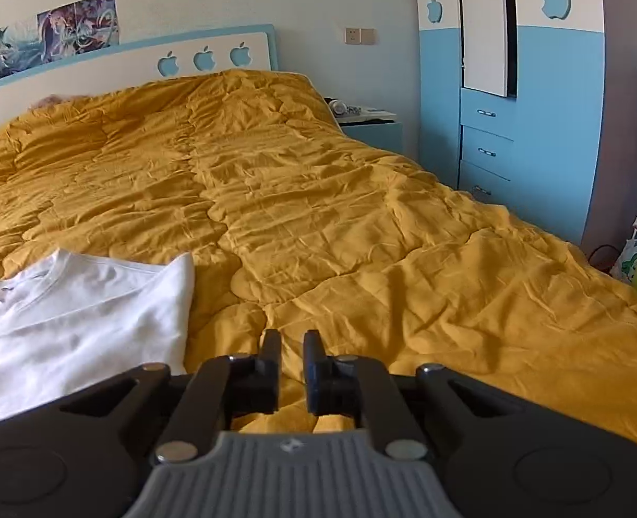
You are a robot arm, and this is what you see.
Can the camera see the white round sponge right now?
No.
